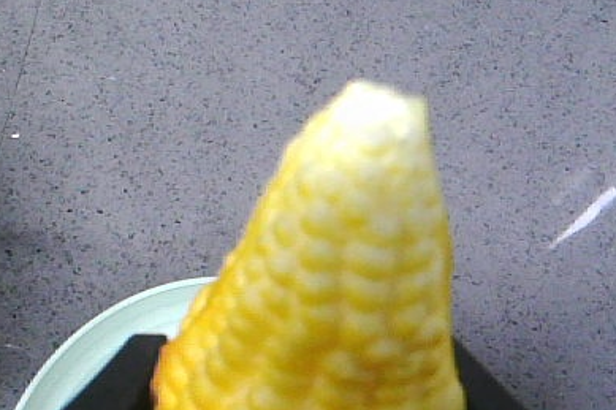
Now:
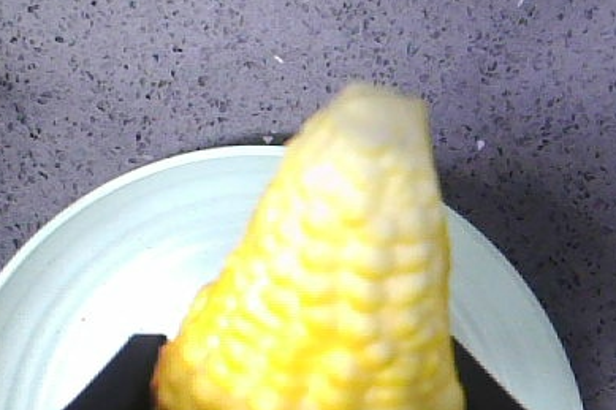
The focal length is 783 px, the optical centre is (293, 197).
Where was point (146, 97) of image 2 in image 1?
[154, 251]
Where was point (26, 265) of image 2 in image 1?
[71, 348]
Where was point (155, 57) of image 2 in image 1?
[163, 226]
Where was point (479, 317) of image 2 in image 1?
hidden
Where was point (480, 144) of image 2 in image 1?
hidden
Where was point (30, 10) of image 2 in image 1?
[83, 193]
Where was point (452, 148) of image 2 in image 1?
hidden
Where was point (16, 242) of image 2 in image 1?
[55, 344]
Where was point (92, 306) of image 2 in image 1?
hidden
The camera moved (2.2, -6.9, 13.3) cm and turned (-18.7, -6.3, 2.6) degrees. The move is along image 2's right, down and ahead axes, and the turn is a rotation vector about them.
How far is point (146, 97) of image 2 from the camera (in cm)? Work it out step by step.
Same point in image 1: (154, 251)
Lens distortion: small
Corrected for the turn = (154, 251) rotated by (18.7, 6.3, -2.6) degrees = (236, -4)
Shift in y = -4 - 97 = -101 px
Pixels from centre = -4 - 197 = -201 px
Depth = (focal length * move down - pixels from centre * move ahead) / shift = (783 * (-6.9) - (-201) * 13.3) / (-101) = (-5402.7 - (-2673.3)) / (-101) = -2729.4 / (-101) = 27.0 cm
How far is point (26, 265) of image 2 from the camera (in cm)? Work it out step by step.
Same point in image 1: (71, 348)
Lens distortion: small
Corrected for the turn = (71, 348) rotated by (18.7, 6.3, -2.6) degrees = (165, 97)
Shift in y = 97 - 265 = -168 px
Pixels from centre = 97 - 197 = -100 px
Depth = (focal length * move down - pixels from centre * move ahead) / shift = (783 * (-6.9) - (-100) * 13.3) / (-168) = (-5402.7 - (-1330)) / (-168) = -4072.7 / (-168) = 24.2 cm
